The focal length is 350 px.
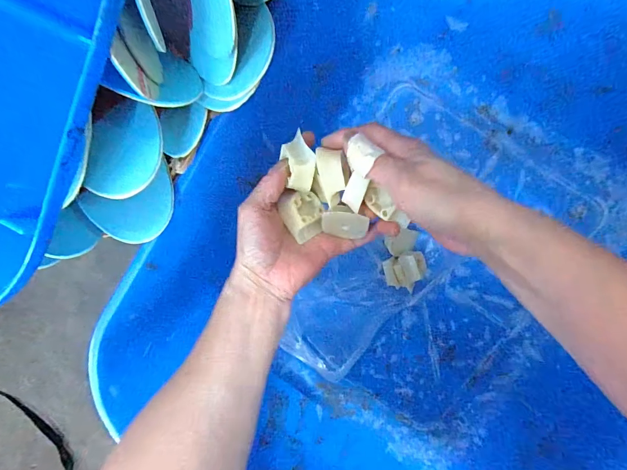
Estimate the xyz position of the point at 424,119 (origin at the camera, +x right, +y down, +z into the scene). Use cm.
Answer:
(13.5, -14.0, 42.4)

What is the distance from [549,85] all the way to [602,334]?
11.23 inches

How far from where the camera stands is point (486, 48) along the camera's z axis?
1.201ft

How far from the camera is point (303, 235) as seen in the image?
309 mm

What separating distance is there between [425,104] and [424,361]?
33.0 cm

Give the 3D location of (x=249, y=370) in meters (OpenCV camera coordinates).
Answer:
(-0.045, 0.095, 0.244)

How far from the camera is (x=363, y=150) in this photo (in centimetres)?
23.7

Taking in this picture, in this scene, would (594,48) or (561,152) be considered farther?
(561,152)

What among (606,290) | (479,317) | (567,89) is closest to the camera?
(606,290)

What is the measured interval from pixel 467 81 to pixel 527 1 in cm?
9.5

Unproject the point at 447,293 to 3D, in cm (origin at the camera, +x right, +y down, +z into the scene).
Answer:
(17.0, 7.4, 44.5)

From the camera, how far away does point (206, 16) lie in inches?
9.30

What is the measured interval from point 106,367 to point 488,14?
50.3 centimetres

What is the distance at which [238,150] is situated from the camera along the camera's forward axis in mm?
331

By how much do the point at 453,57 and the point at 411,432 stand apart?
1.555 feet

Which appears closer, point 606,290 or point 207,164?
point 606,290

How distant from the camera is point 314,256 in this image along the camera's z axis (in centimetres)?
30.2

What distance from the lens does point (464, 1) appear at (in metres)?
0.34

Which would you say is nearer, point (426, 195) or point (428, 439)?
point (426, 195)

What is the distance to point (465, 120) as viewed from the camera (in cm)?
41.8

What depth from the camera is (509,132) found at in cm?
41.2

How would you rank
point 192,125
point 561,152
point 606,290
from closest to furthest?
point 606,290, point 192,125, point 561,152

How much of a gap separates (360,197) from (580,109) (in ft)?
0.94
